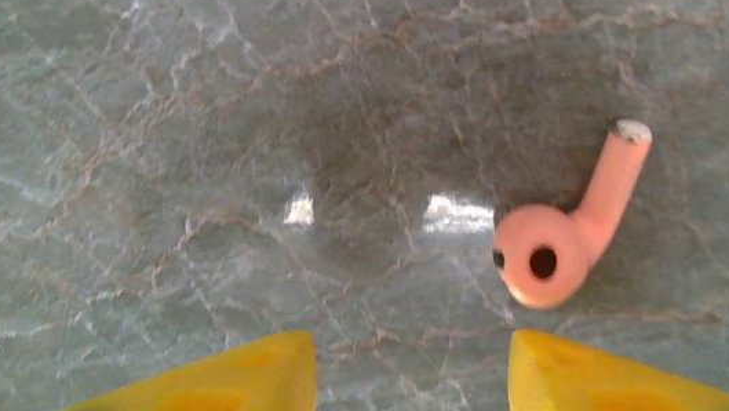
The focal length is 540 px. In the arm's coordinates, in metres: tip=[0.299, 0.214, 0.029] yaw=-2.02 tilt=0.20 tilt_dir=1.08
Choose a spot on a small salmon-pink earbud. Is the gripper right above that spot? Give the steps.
Small salmon-pink earbud: at (547, 250)
Going straight down, the gripper lands at: (425, 305)
Error right in the image ≈ 0.021 m
Error up in the image ≈ 0.019 m
Image right, in the arm's axes = (cos(yaw), sin(yaw)) = (cos(-2.02), sin(-2.02)) = (-0.434, -0.901)
Image up, in the arm's axes = (-sin(yaw), cos(yaw)) = (0.901, -0.434)
Move = error right × image right + error up × image up = 0.021 × (-0.434, -0.901) + 0.019 × (0.901, -0.434) = (0.008, -0.027) m
Target = tip + move = (0.299, 0.214) + (0.008, -0.027) = (0.307, 0.187) m
Distance to move = √(0.008² + (-0.027)²) = 0.028 m
Lined up (within 0.02 m)? 0.028 ≥ 0.02, so no
